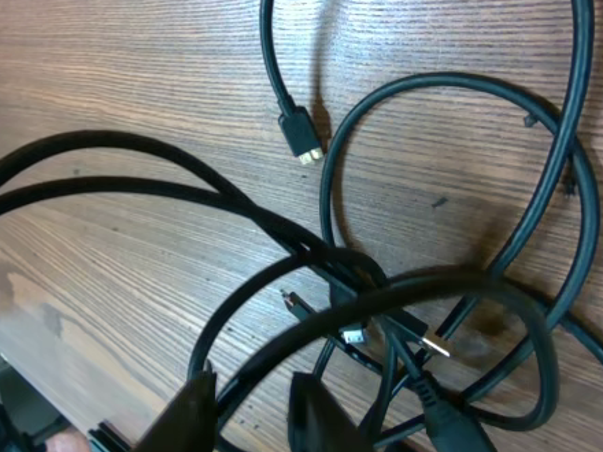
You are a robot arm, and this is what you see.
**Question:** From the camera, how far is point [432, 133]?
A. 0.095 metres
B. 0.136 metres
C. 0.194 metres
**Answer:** C

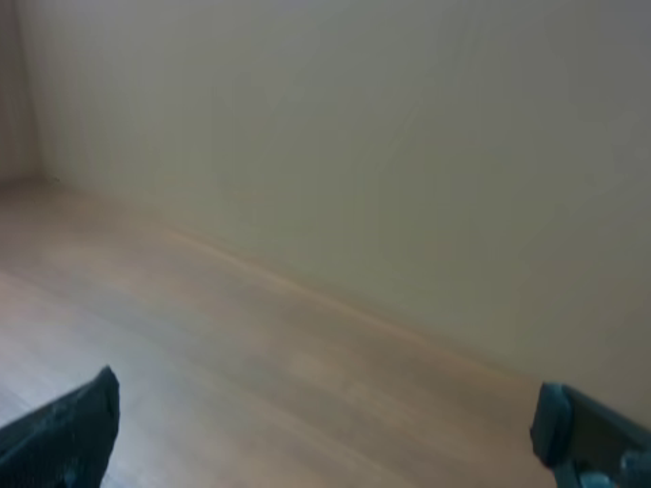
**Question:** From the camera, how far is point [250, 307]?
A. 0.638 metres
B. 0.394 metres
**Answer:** A

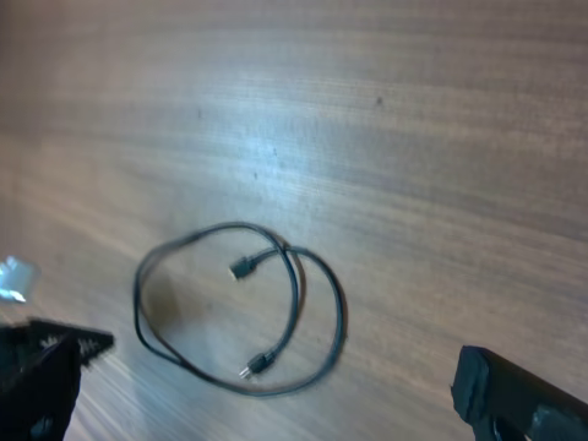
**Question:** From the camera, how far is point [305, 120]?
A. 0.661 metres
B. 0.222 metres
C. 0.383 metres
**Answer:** C

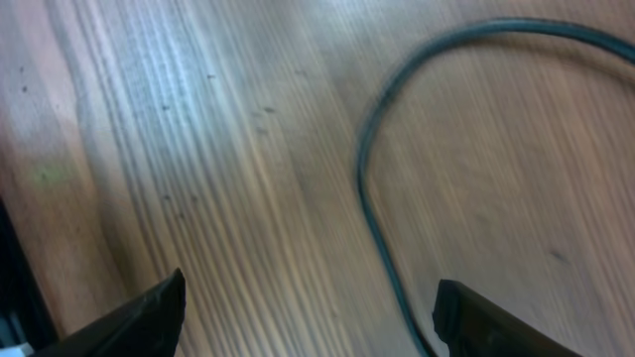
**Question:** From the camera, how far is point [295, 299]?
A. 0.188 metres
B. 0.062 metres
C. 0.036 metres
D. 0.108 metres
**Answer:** A

